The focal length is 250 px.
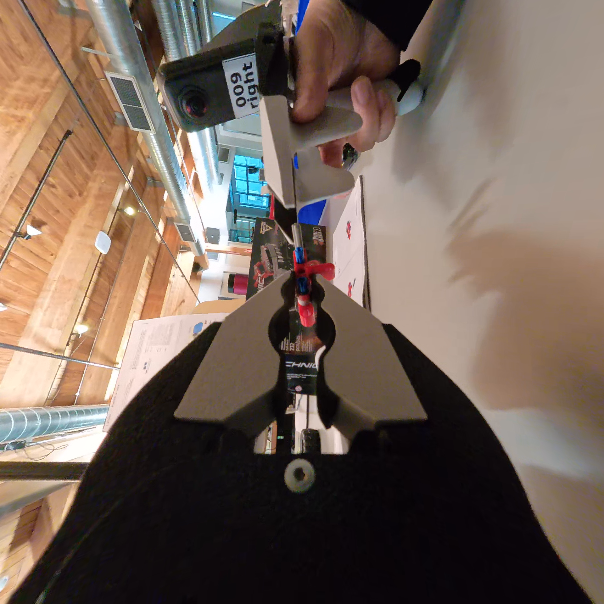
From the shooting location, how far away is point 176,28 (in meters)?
4.32

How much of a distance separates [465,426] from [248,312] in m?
0.08

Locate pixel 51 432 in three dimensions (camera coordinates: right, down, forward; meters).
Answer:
(-2.311, 1.201, 2.335)

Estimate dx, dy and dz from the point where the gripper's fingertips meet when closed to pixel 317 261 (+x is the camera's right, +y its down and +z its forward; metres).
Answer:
(0.029, -0.061, 0.314)

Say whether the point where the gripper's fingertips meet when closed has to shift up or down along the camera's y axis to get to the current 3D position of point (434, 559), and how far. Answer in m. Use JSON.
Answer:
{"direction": "down", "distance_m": 0.055}

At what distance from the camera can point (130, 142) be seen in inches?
155.08

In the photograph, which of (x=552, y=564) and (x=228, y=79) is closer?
(x=552, y=564)

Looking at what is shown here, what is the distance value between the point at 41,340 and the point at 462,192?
4.02 metres

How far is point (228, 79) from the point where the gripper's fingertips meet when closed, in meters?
0.18

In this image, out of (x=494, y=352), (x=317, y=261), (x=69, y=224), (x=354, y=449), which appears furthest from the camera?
(x=69, y=224)

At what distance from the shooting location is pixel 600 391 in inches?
3.07

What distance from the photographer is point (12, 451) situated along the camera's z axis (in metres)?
2.22

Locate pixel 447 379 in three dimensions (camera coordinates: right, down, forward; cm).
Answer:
(4.3, 2.3, 7.5)

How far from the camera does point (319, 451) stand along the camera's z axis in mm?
397

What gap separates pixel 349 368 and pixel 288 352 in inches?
13.19

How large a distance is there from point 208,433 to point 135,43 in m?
4.45

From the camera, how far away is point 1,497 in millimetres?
2024

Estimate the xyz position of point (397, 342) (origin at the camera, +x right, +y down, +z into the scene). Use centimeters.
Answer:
(3.3, 1.4, 8.8)

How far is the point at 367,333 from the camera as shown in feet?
0.30

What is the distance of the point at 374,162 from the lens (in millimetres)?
281

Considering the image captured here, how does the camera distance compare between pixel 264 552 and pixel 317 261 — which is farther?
pixel 317 261

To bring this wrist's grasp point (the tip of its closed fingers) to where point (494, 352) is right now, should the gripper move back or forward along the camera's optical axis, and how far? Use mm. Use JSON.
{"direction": "back", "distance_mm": 38}

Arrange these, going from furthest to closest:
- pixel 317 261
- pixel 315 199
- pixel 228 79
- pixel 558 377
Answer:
pixel 317 261, pixel 228 79, pixel 315 199, pixel 558 377

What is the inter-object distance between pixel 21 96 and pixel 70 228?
1.39 meters

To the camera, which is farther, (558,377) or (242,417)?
(558,377)

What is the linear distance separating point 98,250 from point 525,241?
4277 mm

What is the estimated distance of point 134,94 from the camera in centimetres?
307.7
